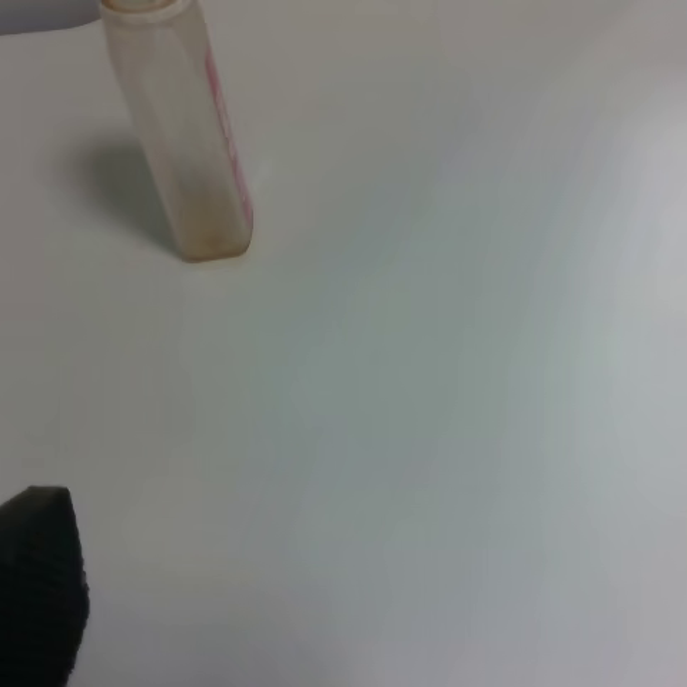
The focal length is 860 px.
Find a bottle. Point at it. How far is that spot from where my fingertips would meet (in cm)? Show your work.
Where the fingertips would meet: at (441, 570), depth: about 12.0 cm
Bottle: at (183, 132), depth: about 39.4 cm
Forward = object depth - fingertip depth = 39.4 - 12.0 = 27.4 cm
Right of the fingertips: about -10.6 cm
Down from the fingertips: about -12.9 cm
Straight-line distance = sqrt(forward^2 + right^2 + down^2) = sqrt(27.4^2 + (-10.6)^2 + (-12.9)^2) = 32.1 cm
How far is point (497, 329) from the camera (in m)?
0.43
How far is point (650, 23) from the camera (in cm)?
59.7
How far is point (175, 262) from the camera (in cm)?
46.5
